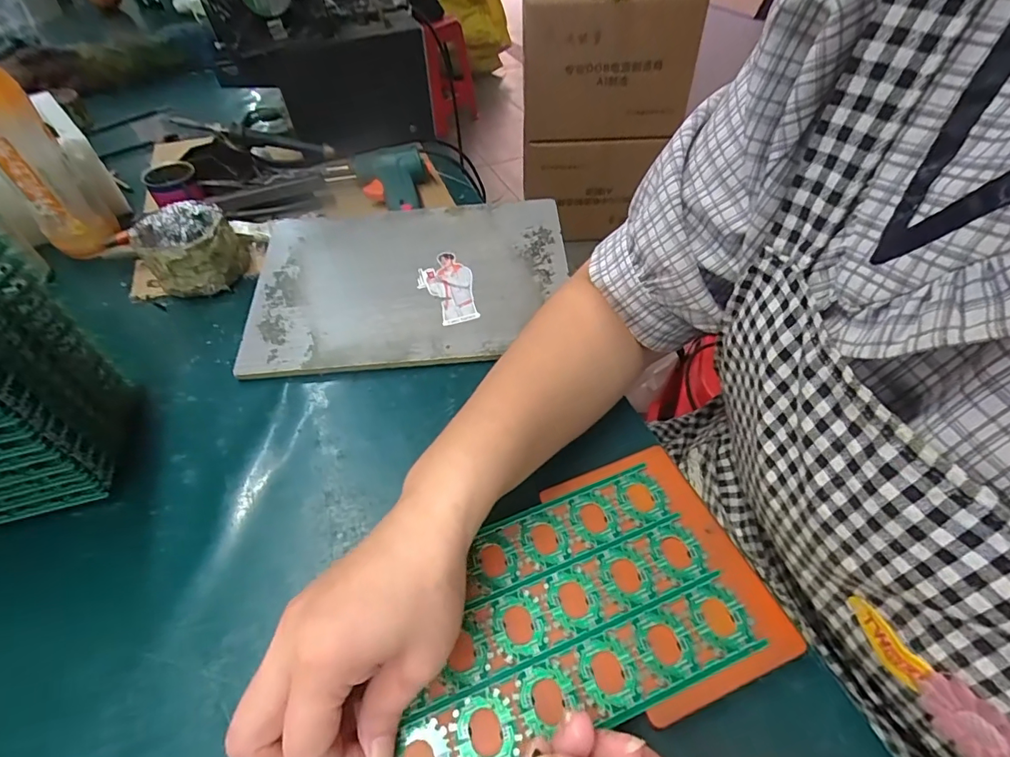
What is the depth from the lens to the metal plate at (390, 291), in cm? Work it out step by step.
Edges: (251, 301), (567, 275)
True size parallel to the image plane ≈ 30.6 cm
Size in pixels = √((567 - 251)² + (301 - 275)²) = 317 px
Focal length ≈ 500 px
Depth = focal length · true size / size in pixels = 500 · 30.6 / 317 = 48.3 cm
